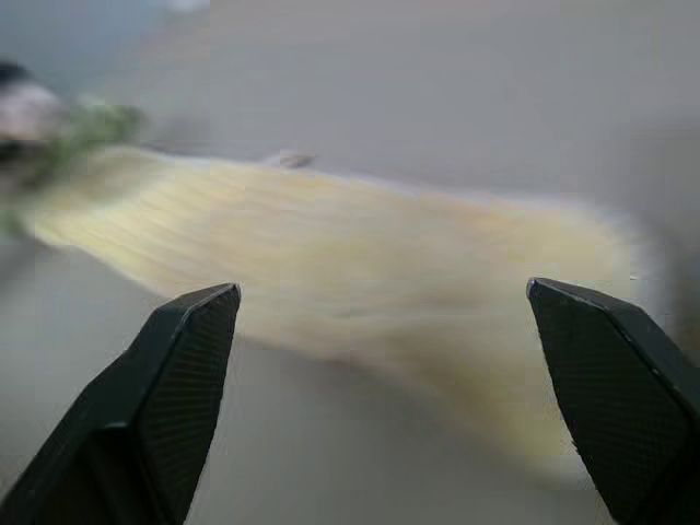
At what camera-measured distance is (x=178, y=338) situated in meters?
0.068

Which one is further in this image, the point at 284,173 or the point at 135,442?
the point at 284,173

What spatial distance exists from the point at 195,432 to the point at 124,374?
0.058 feet

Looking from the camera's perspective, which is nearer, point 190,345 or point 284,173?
point 190,345

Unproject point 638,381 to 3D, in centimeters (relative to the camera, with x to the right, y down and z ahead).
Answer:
(4.4, 1.8, 6.4)

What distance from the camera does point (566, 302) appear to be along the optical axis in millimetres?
85

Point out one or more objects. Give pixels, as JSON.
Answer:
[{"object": "towel", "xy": [361, 251]}]

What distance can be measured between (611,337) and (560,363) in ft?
0.064

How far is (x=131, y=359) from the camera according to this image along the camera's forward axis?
65mm

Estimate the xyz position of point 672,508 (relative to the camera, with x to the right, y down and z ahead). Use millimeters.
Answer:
(45, 34, 59)

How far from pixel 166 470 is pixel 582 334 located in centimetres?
7.4

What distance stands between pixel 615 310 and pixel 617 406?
1.6 centimetres

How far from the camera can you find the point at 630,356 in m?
0.066

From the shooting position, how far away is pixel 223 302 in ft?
0.304

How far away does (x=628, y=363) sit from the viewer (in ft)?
0.217

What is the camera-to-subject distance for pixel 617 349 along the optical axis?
69mm

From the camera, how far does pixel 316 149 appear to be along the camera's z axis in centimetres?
29.4

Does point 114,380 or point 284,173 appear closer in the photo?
point 114,380
